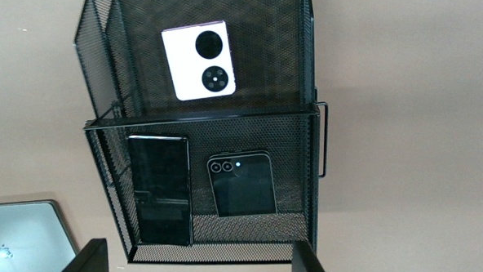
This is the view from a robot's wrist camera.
Q1. Determine how far the end effector tips are from the phone located at (159, 158). Reply in plain English.
A1. 0.213 metres from the fingertips.

